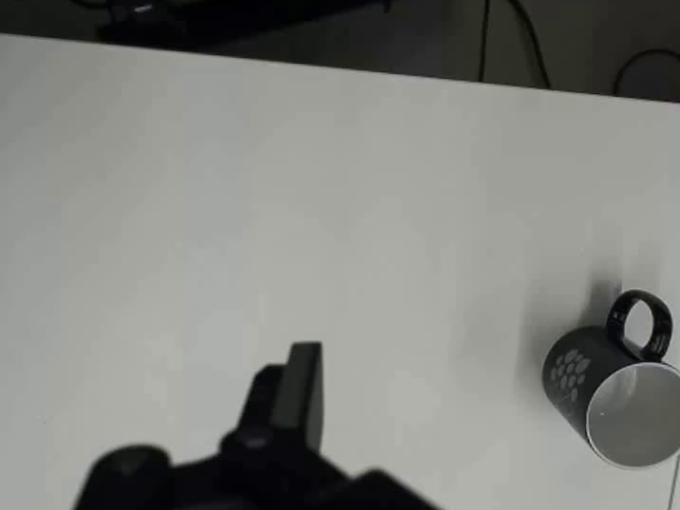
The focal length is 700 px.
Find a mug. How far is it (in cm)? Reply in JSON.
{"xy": [622, 397], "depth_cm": 59.3}
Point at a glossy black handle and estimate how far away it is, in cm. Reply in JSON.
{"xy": [651, 351], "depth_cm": 51.8}
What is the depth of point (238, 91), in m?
0.526
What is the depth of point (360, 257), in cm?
55.8
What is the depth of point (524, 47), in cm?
129.5
